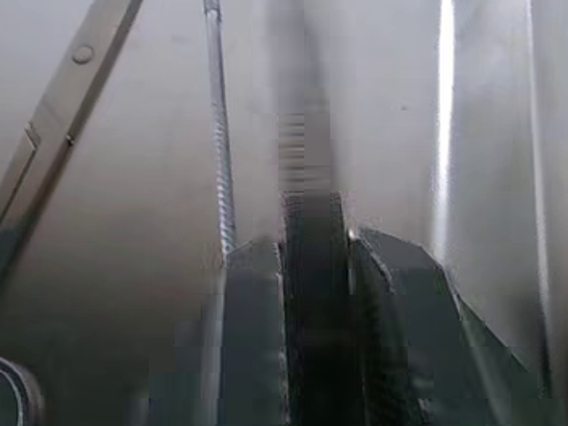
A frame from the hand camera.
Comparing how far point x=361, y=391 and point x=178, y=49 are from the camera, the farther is point x=178, y=49.
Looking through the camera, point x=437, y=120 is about 116 millimetres away.
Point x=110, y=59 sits 124 millimetres from the camera.
